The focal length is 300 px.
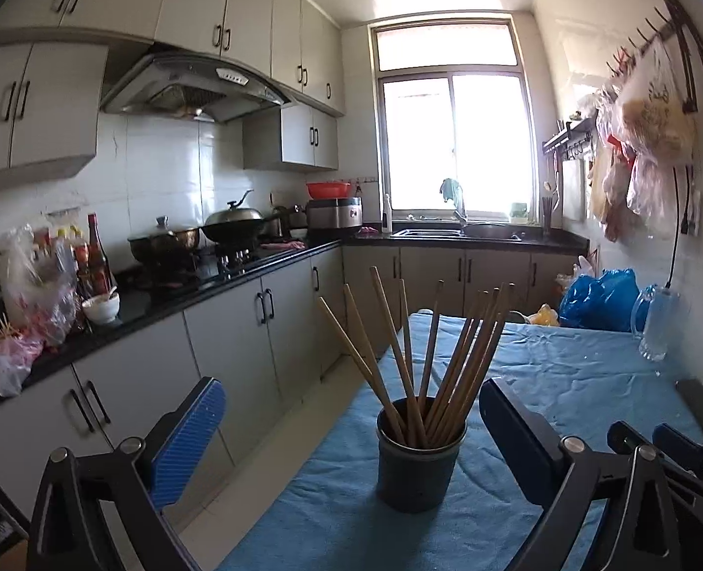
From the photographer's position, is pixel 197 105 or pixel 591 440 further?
pixel 197 105

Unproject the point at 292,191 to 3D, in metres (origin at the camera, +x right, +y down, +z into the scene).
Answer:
(-0.431, -0.697, 2.129)

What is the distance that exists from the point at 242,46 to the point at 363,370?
148.1 centimetres

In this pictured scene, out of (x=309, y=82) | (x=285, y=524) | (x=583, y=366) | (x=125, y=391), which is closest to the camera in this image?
(x=285, y=524)

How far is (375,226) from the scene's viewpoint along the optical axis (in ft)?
7.00

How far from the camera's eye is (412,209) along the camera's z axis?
2.19 metres

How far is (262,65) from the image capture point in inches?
45.51

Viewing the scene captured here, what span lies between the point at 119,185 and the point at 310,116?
1.26 metres

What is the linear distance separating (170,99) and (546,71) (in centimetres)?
228.3

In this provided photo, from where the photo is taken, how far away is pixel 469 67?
5.502 ft

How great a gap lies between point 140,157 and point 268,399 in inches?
47.87

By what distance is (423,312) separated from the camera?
777mm

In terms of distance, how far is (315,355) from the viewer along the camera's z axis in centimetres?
157.2

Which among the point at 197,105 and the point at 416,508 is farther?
the point at 197,105

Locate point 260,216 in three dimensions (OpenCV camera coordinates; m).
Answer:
(-0.411, -0.312, 1.302)

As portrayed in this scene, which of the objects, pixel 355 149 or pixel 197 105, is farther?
pixel 355 149

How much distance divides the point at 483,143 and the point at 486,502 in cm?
216.7

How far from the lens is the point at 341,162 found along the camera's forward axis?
217.6 cm

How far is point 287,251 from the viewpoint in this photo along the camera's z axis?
1412 mm

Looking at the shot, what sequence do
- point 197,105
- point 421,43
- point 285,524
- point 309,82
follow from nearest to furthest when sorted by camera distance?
point 285,524, point 197,105, point 309,82, point 421,43

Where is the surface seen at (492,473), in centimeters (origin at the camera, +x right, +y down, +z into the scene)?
(15.9, 21.1, 26.5)

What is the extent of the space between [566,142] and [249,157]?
1.84m

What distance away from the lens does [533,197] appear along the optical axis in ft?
5.74
